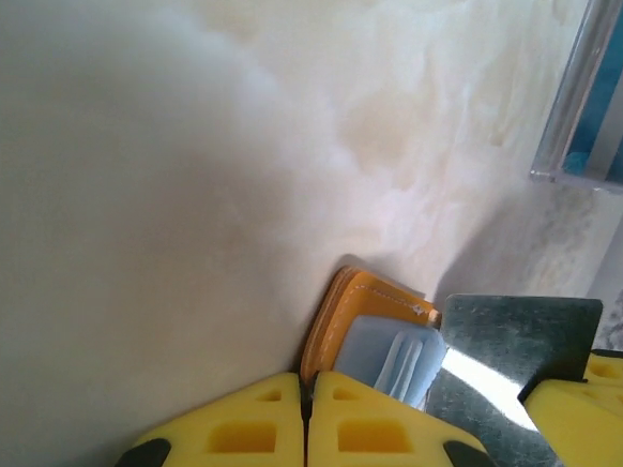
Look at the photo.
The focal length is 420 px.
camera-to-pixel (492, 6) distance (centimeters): 10
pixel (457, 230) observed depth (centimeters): 14
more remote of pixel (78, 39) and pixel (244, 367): pixel (244, 367)
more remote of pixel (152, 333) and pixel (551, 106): pixel (551, 106)
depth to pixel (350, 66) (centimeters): 7
